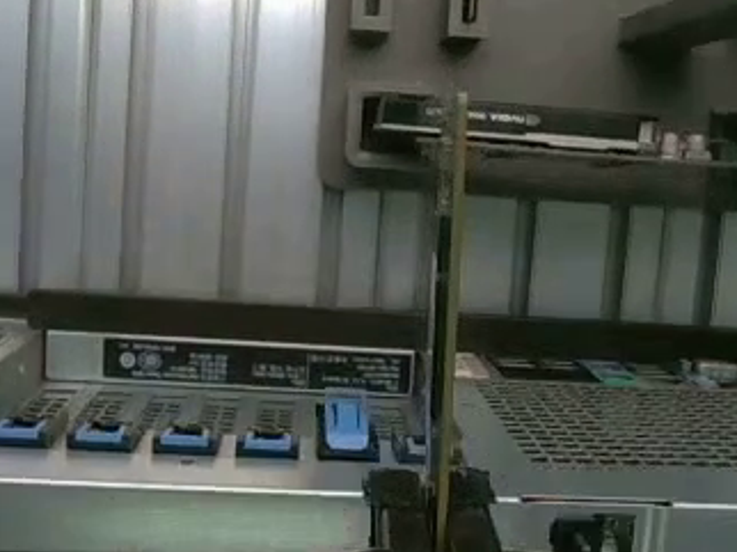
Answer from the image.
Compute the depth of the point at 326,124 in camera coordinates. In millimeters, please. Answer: 352 millimeters
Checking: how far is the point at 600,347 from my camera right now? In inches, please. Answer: 14.2 inches
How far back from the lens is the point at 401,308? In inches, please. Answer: 14.4 inches
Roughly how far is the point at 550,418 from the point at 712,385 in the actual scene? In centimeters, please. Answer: 8.8 centimeters
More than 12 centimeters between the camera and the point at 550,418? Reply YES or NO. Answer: YES
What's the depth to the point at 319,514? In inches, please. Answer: 8.0 inches
